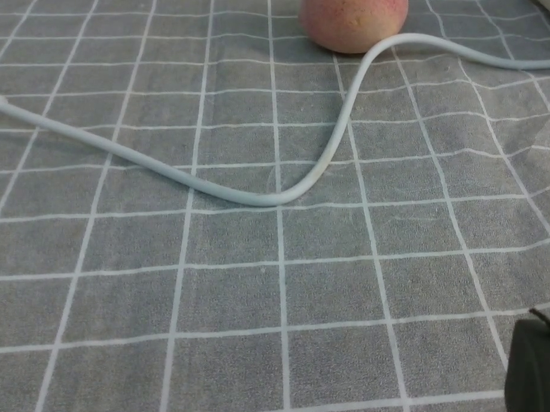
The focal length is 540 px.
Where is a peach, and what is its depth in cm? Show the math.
Pixel: (346, 24)
Edge pixels: (301, 26), (401, 26)
Size in the image = 401 - 301 = 100 px
Real size ≈ 7.3 cm
Distance from the camera = focal length · real size / size in the image = 540 · 7.3 / 100 = 39.4 cm
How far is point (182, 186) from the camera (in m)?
0.290
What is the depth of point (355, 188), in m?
0.309
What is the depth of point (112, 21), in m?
0.409
